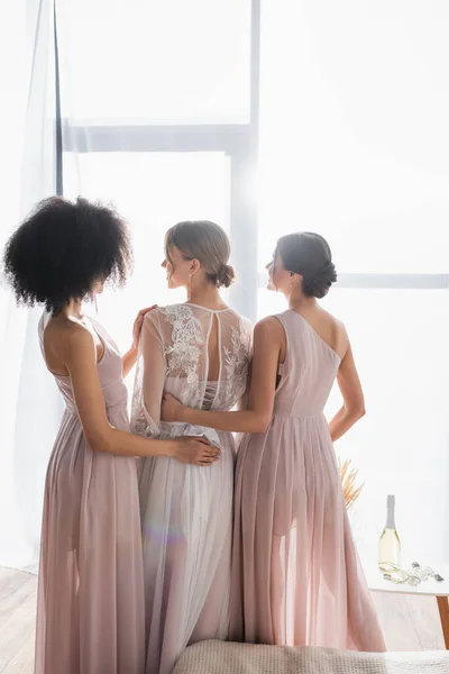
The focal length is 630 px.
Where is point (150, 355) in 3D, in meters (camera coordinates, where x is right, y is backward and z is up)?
(-0.23, -1.94, -0.06)

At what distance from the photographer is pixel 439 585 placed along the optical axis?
2.22 metres

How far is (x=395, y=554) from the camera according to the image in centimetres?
243

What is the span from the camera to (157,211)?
3.13m

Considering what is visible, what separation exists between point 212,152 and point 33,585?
2318 millimetres

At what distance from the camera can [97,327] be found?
77.0 inches

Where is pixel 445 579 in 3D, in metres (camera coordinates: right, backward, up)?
(0.80, -2.27, -0.87)

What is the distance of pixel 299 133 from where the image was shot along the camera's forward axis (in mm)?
3061

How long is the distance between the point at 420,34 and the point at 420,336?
1.44 m

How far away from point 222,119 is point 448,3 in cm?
118

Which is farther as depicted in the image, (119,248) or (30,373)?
(30,373)

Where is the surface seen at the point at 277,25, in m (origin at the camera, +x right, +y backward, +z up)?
(0.26, -3.00, 1.49)

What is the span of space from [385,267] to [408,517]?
1.29 m

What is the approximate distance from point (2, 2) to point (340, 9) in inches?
66.6

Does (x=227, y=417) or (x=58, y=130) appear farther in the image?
(x=58, y=130)

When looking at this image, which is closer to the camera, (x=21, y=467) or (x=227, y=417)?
(x=227, y=417)

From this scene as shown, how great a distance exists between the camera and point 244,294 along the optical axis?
3137mm

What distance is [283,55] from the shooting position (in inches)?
119

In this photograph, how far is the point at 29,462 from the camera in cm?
325

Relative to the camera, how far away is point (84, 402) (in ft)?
5.87

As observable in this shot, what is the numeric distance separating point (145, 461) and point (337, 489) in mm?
640
